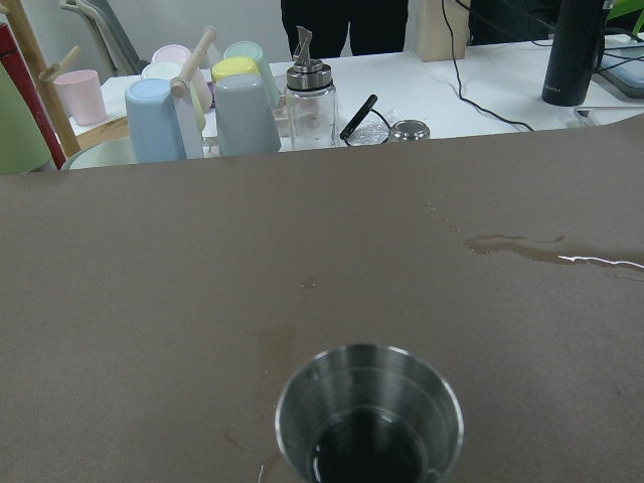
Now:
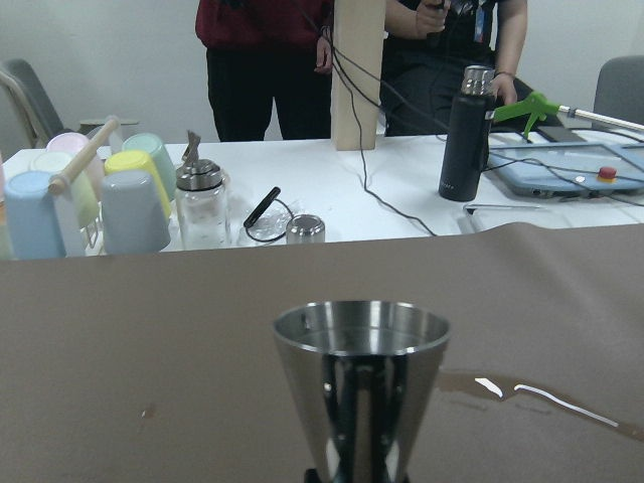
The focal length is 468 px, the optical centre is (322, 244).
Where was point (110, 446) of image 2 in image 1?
[274, 313]
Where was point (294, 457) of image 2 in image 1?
[453, 325]
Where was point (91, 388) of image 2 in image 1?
[243, 267]
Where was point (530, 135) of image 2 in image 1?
[640, 35]
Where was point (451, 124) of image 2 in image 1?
[560, 21]
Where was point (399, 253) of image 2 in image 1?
[525, 146]
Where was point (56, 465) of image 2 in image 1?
[229, 328]
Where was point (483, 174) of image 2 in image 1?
[592, 77]
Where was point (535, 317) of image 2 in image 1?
out of view
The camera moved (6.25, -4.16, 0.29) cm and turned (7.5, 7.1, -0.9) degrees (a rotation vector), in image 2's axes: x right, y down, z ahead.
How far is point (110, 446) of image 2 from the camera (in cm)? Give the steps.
Match in image 1: (274, 313)
Lens distortion: small
Corrected for the turn = (274, 313) rotated by (-7.5, -7.1, 0.9) degrees = (210, 378)
Shift in x = 210 - 110 = 100 px
Pixels from centre = 210 - 322 = -112 px
Depth = (focal length * move right - pixels from centre * move ahead) / shift = (468 * 6.25 - (-112) * 0.29) / 100 = (2925 - (-32.48)) / 100 = 2957.48 / 100 = 29.6 cm
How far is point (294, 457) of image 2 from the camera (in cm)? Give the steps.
Match in image 1: (453, 325)
Lens distortion: small
Corrected for the turn = (453, 325) rotated by (-7.5, -7.1, 0.9) degrees = (394, 389)
Shift in x = 394 - 294 = 100 px
Pixels from centre = 394 - 322 = 72 px
Depth = (focal length * move right - pixels from centre * move ahead) / shift = (468 * 6.25 - 72 * 0.29) / 100 = (2925 - 20.88) / 100 = 2904.12 / 100 = 29.0 cm
